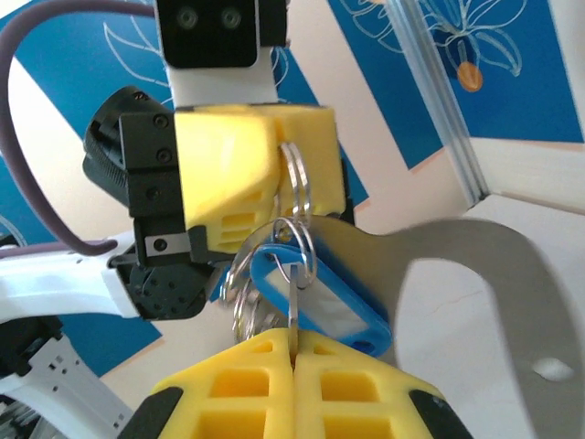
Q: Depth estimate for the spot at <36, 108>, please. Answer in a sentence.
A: The spot at <36, 108> appears at a camera distance of 23.9 inches.
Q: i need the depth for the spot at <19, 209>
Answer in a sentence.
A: From the viewpoint of this photo, the spot at <19, 209> is 25.2 inches away.
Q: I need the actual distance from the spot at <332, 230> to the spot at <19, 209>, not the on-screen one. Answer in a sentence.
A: The vector from the spot at <332, 230> to the spot at <19, 209> has a length of 28.8 inches.
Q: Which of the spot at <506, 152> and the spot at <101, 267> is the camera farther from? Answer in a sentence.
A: Between the spot at <506, 152> and the spot at <101, 267>, the greater distance from the camera belongs to the spot at <506, 152>.
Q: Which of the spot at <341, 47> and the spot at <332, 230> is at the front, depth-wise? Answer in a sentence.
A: In the comparison between the spot at <341, 47> and the spot at <332, 230>, the closer to the camera is the spot at <332, 230>.
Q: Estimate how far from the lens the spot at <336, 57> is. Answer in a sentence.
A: In this image, the depth of the spot at <336, 57> is roughly 27.8 inches.
